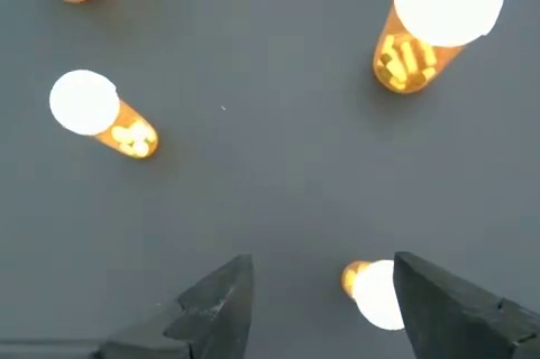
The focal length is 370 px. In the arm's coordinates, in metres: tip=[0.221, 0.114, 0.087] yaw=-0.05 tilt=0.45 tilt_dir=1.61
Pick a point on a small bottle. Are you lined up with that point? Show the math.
Small bottle: pixel (90, 110)
Going straight down, the gripper lands at: (313, 251)
Offset right in the picture ≈ -0.097 m
Offset up in the picture ≈ 0.061 m
Picture right, in the arm's axes = (cos(yaw), sin(yaw)) = (cos(-0.05), sin(-0.05)) = (0.999, -0.050)
Picture up, in the arm's axes = (-sin(yaw), cos(yaw)) = (0.050, 0.999)
Move = offset right * picture right + offset up * picture up = -0.097 * (0.999, -0.050) + 0.061 * (0.050, 0.999) = (-0.094, 0.066) m
Target = tip + move = (0.221, 0.114) + (-0.094, 0.066) = (0.127, 0.180) m
Distance to move = sqrt((-0.094)^2 + 0.066^2) = 0.115 m
Lined up (within 0.02 m)? 0.115 >= 0.02, so no
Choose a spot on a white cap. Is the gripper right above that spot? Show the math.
White cap: pixel (447, 22)
Going straight down, the gripper lands at: (313, 251)
Offset right in the picture ≈ 0.053 m
Offset up in the picture ≈ 0.098 m
Picture right, in the arm's axes = (cos(yaw), sin(yaw)) = (cos(-0.05), sin(-0.05)) = (0.999, -0.050)
Picture up, in the arm's axes = (-sin(yaw), cos(yaw)) = (0.050, 0.999)
Move = offset right * picture right + offset up * picture up = 0.053 * (0.999, -0.050) + 0.098 * (0.050, 0.999) = (0.058, 0.095) m
Target = tip + move = (0.221, 0.114) + (0.058, 0.095) = (0.279, 0.209) m
Distance to move = sqrt(0.058^2 + 0.095^2) = 0.111 m
Lined up (within 0.02 m)? 0.111 >= 0.02, so no
